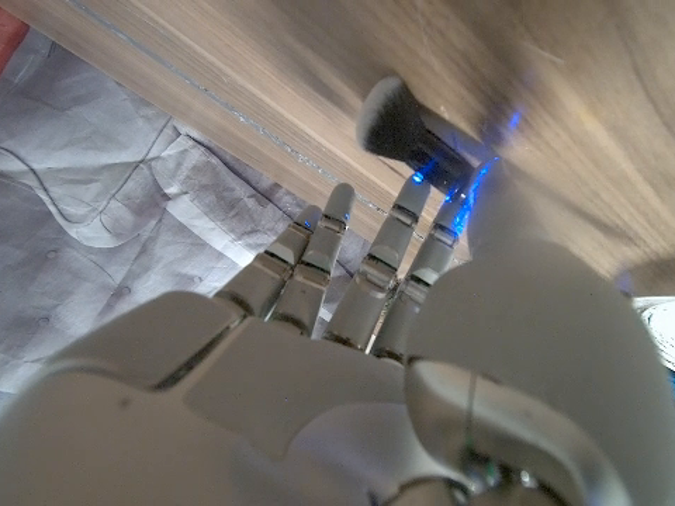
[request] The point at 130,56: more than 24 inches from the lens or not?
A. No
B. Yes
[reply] A
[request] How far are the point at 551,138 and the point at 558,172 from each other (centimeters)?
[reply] 2.2 centimeters
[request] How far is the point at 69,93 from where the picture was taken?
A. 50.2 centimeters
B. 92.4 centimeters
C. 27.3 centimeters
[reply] A
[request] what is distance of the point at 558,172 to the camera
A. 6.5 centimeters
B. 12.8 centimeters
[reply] B
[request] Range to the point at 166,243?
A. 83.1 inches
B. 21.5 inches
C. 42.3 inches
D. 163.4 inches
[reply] B
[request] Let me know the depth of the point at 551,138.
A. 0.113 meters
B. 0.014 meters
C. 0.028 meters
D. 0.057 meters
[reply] A
